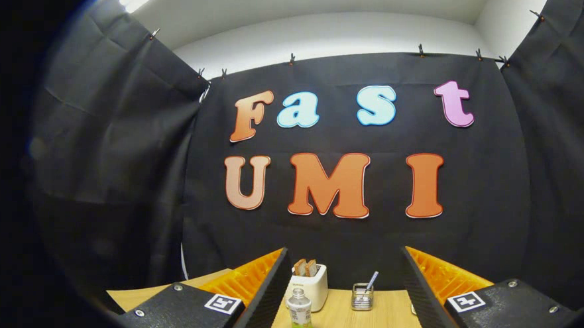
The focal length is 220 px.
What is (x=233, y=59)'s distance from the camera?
1.904m

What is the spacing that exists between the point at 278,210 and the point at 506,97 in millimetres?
1327

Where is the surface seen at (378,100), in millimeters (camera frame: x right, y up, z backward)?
(381, 339, -899)

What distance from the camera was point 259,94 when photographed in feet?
3.963

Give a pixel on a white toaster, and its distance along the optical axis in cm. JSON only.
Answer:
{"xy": [312, 285], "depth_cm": 55.9}

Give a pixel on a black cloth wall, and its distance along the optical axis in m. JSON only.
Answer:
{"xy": [514, 193], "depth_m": 0.535}

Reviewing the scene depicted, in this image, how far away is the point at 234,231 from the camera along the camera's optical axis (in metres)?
1.003

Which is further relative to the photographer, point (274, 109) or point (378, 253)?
point (274, 109)

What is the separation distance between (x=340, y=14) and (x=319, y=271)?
8.257 feet

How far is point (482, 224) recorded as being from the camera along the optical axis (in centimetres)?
57.3

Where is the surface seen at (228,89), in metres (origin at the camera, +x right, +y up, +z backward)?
(-0.460, 0.568, -1.366)

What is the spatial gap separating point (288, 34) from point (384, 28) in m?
0.941

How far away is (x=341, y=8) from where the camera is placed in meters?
1.716

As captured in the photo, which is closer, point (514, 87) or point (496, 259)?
point (496, 259)

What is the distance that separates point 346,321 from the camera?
451mm

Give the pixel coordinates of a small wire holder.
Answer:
[362,297]

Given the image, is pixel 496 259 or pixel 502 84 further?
pixel 502 84

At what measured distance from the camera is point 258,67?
1.341m

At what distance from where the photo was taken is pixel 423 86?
0.842 meters

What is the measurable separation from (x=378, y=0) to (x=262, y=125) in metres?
1.977
